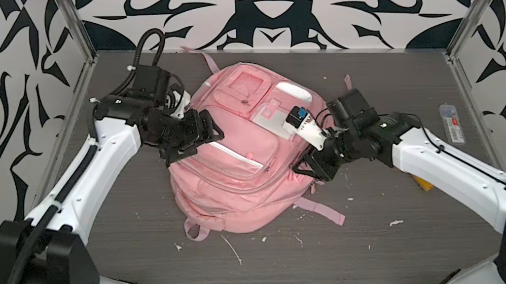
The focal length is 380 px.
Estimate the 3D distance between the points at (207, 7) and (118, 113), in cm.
66.0
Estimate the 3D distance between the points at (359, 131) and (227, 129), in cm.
38.0
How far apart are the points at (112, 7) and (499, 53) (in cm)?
112.5
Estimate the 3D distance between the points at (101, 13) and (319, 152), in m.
0.816
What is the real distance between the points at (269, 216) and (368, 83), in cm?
54.6
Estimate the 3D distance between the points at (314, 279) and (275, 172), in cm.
23.7
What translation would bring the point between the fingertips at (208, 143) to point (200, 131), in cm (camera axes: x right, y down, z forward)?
-0.4, -3.5, -9.5
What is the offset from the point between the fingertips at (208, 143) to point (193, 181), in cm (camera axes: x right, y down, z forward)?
-3.9, 9.2, 4.2
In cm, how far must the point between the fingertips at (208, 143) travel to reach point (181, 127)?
11.4
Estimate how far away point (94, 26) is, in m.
1.203
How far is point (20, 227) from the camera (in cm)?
42.2
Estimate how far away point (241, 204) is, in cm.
82.3
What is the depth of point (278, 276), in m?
0.820
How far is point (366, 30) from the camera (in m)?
1.232
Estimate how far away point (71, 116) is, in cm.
114.8
